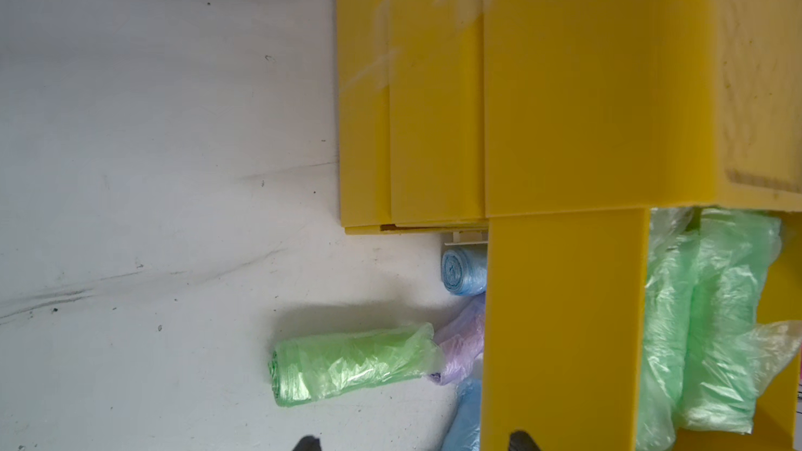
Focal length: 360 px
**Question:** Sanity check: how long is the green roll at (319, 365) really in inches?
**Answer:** 4.5 in

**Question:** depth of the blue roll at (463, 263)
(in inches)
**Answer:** 11.7 in

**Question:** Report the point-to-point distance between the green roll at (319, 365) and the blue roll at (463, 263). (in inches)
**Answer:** 5.3 in

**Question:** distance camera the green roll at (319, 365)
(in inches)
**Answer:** 9.2 in

